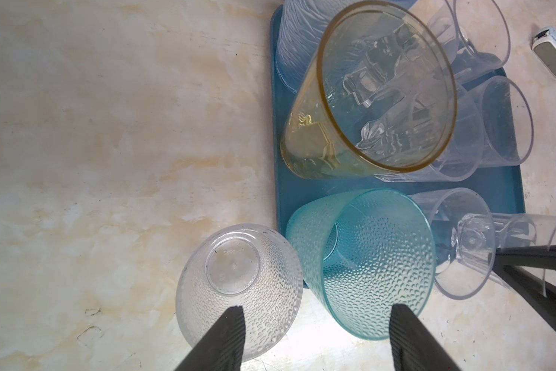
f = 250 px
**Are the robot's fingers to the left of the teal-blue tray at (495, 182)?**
yes

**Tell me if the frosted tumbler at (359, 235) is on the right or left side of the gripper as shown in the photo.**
right

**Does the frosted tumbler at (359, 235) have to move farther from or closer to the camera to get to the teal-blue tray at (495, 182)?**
farther

